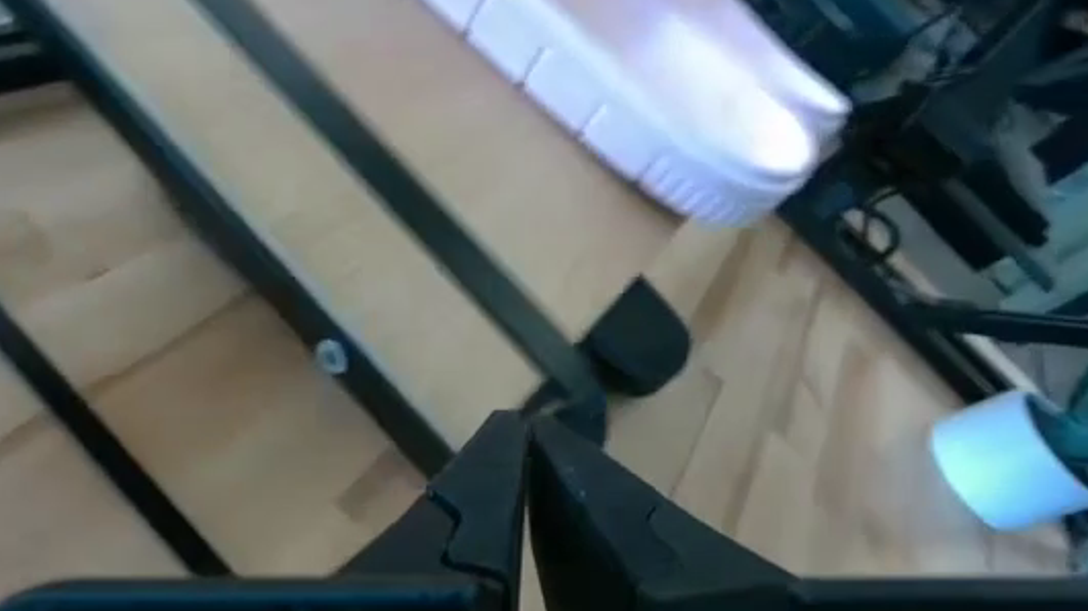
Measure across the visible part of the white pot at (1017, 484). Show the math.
Physical size ≈ 7.2 cm
Opposite edges: (968, 505), (1045, 444)
Size in pixels = sqrt((1045 - 968)^2 + (505 - 444)^2) = 98 px
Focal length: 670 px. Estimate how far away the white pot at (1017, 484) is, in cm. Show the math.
Depth = focal length * physical size / size in pixels = 670 * 7.2 / 98 = 49.2 cm
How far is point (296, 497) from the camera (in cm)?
27.1
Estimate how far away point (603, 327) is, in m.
0.380
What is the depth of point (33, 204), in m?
0.284
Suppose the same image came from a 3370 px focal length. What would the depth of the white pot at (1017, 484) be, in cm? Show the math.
Depth = focal length * physical size / size in pixels = 3370 * 7.2 / 98 = 247.6 cm
